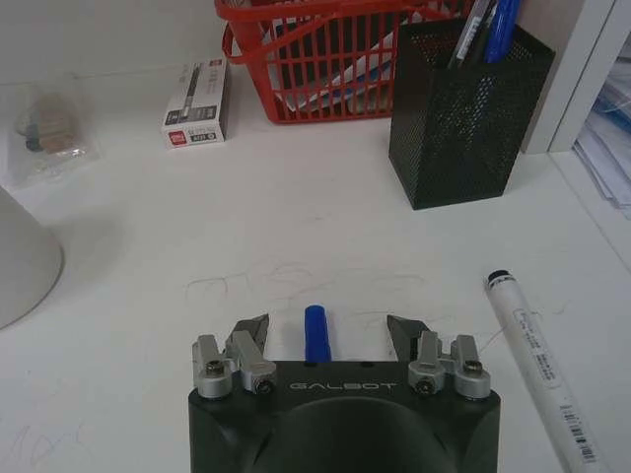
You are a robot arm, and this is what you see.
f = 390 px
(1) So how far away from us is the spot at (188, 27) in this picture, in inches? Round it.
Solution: ~18 in.
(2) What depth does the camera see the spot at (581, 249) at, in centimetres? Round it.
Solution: ~26 cm.
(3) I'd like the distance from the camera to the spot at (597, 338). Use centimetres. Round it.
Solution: ~22 cm.
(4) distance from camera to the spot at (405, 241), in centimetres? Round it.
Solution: ~28 cm.
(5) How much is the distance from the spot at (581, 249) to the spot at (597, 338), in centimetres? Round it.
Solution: ~7 cm.
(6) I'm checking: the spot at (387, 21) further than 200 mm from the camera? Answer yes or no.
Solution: Yes.
